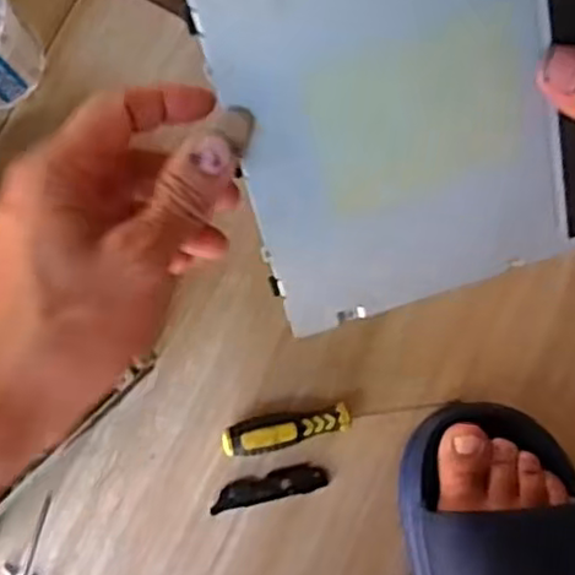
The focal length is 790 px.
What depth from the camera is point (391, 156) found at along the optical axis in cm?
32.9

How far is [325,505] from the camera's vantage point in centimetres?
52.3

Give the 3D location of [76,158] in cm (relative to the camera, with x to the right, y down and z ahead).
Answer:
(-7.6, -4.7, 28.5)

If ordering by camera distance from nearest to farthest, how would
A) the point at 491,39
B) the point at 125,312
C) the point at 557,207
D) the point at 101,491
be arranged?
the point at 125,312 → the point at 491,39 → the point at 557,207 → the point at 101,491

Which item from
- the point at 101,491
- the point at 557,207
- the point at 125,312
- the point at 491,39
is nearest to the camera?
the point at 125,312

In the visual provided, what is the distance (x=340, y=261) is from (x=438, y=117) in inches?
3.00

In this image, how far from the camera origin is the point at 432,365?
0.527m

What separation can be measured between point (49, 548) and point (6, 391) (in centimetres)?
28.9

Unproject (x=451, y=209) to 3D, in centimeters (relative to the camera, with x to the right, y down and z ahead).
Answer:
(7.4, -3.5, 34.9)

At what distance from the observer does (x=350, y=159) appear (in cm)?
32.4

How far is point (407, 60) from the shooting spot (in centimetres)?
30.7

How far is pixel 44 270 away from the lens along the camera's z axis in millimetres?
266

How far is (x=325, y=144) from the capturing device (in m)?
0.319

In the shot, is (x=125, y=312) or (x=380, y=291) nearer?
(x=125, y=312)

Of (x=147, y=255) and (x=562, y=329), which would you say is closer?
(x=147, y=255)

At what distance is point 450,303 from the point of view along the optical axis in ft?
1.727

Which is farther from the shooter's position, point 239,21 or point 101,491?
point 101,491

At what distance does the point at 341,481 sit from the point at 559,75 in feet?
1.024

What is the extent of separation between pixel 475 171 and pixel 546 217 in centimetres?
4.3

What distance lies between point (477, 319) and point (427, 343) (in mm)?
38

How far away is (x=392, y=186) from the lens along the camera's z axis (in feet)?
1.105

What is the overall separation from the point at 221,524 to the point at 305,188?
275 mm

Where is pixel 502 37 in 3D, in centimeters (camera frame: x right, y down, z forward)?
(8.6, -10.1, 30.8)
